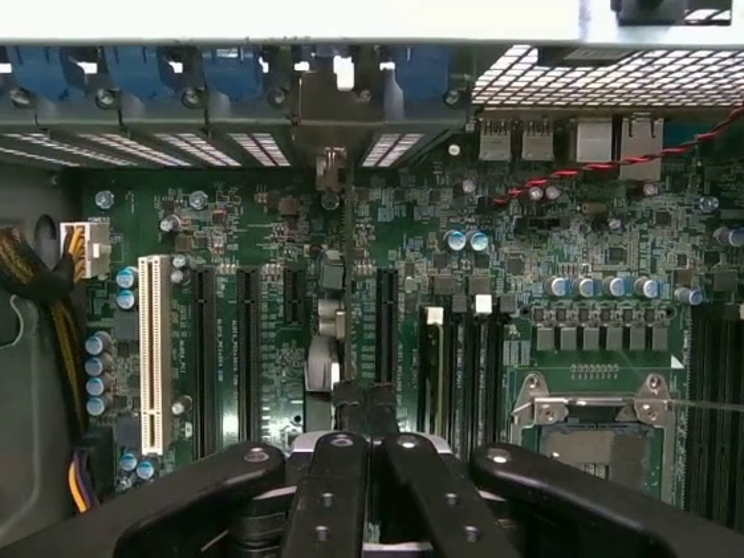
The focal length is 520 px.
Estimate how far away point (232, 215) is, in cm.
23.2
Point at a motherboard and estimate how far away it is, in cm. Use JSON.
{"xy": [527, 320], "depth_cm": 23.5}
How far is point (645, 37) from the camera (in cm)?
8.4
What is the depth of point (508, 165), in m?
0.230
